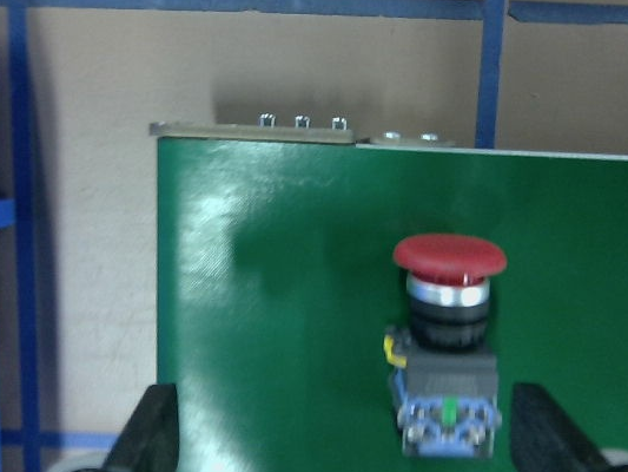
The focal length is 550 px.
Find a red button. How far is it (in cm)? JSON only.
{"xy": [449, 260], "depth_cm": 20.4}
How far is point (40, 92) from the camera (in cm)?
28.2
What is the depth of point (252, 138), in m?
0.211
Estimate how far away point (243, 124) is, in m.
0.282
